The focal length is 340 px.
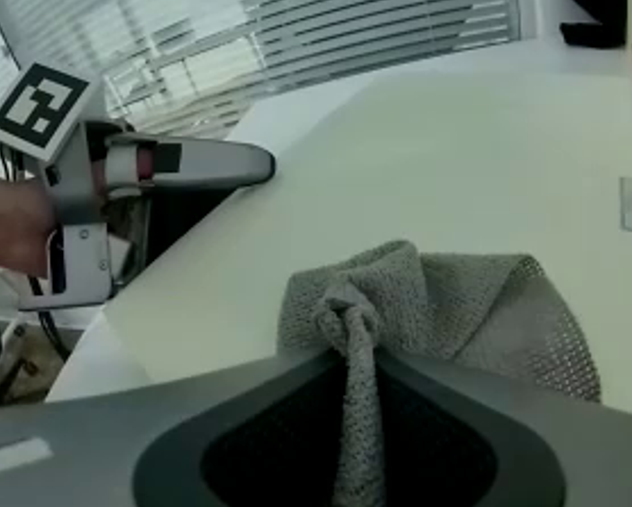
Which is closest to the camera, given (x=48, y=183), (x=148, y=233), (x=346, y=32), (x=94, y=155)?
(x=48, y=183)

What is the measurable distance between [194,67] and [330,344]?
2.287 ft

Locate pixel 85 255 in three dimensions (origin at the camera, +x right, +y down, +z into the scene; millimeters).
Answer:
(-139, 5, 193)

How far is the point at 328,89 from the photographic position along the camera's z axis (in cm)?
52.7

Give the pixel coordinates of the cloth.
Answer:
(467,308)

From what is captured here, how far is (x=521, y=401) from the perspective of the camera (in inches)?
2.83

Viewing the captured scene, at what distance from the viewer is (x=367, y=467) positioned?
3.77 inches

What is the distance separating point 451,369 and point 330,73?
62.0 cm

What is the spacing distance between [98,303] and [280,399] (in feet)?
0.54

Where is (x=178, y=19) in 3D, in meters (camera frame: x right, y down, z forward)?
(-0.279, -0.432, 0.549)

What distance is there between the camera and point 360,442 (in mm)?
98

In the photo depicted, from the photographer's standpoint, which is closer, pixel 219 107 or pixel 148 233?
pixel 148 233

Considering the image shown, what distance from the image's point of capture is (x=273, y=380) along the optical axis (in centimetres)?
9.0

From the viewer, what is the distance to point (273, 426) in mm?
81

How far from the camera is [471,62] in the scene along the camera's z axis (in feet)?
1.41

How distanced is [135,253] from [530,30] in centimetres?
62.7

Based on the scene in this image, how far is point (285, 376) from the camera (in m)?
0.09

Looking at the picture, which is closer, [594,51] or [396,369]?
[396,369]
